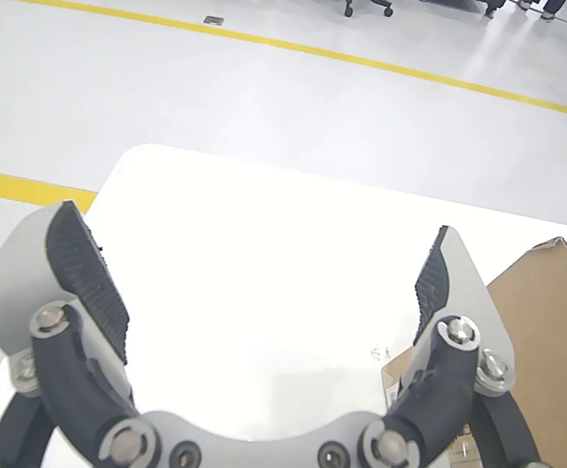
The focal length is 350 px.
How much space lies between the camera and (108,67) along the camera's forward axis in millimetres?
1636

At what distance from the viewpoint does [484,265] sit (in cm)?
53.7

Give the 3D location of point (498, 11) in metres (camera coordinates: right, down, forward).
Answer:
(2.020, -2.075, 3.138)

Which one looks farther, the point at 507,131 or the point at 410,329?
the point at 507,131

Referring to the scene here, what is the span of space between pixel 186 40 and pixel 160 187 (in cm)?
176.3

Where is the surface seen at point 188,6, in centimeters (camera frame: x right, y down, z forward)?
(-62.0, -148.4, 214.3)

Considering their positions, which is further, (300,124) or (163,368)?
(300,124)

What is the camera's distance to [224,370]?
15.16 inches

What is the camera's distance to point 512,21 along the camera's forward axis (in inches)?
119.58

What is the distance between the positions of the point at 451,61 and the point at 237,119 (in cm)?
164.5

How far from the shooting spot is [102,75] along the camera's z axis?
1.597 meters

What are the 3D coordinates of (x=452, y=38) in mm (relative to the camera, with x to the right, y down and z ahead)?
(1266, -1456, 2541)

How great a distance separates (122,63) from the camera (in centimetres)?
167.6

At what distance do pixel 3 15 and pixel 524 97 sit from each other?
319.3 centimetres

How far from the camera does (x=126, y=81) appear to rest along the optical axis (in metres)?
1.603

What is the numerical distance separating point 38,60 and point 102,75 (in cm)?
35.3

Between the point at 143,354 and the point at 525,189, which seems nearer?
the point at 143,354

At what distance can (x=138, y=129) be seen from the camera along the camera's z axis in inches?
56.39

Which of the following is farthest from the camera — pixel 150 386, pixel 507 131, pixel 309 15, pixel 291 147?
pixel 309 15

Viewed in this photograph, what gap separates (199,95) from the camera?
64.21 inches

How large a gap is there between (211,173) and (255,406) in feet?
1.116

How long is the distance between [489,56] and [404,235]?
263.9cm

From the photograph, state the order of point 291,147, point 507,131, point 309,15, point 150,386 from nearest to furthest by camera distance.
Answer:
point 150,386, point 291,147, point 507,131, point 309,15
